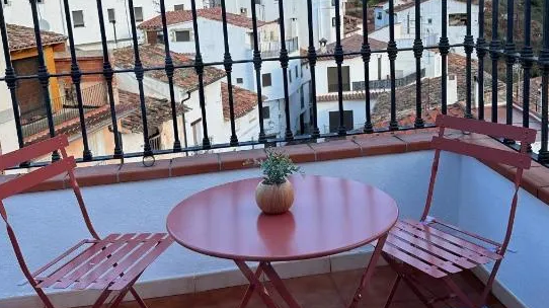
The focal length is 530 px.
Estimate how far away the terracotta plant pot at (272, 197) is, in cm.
180.3
